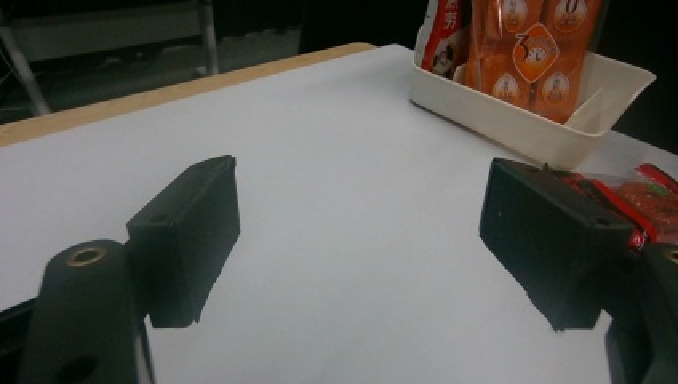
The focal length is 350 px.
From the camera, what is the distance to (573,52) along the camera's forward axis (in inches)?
15.41

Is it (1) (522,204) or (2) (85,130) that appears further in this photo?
(2) (85,130)

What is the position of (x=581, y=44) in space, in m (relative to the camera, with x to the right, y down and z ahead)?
(0.274, -0.168, 0.390)

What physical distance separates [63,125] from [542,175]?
430mm

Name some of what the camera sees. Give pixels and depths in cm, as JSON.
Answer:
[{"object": "bag", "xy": [518, 48], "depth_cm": 37.9}, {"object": "bin", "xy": [530, 130], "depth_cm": 36.2}, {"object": "small red pouch", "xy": [640, 199], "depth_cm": 32.4}]

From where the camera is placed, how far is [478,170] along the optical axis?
0.36m

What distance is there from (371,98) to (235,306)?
33.3 centimetres

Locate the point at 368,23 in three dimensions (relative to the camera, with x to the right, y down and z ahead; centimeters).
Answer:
(11.6, -66.2, 135.2)

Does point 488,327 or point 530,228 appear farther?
point 488,327

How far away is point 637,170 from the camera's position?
0.38 m

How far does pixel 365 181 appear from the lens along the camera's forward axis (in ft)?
1.07

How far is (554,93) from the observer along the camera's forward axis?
0.40 metres

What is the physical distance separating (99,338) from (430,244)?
0.822ft

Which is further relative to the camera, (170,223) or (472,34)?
(472,34)

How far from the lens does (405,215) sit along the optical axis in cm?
29.8

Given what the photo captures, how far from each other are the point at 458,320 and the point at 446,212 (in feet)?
0.35

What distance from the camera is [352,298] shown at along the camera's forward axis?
0.753 ft

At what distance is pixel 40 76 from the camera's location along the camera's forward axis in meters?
1.65
